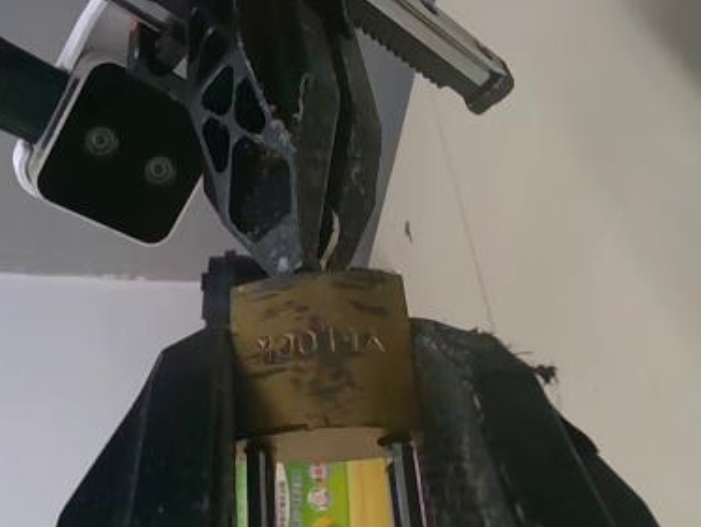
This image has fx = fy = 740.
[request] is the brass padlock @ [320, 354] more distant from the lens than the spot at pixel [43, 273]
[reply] no
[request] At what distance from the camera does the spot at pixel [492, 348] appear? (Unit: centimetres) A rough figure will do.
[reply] 9 centimetres
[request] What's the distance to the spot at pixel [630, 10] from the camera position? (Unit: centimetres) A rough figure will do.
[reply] 29 centimetres
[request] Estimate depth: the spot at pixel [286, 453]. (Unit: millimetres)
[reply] 95 millimetres
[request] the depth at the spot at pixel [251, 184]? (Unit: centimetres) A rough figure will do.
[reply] 12 centimetres
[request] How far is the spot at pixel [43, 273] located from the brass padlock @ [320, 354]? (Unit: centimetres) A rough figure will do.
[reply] 82 centimetres
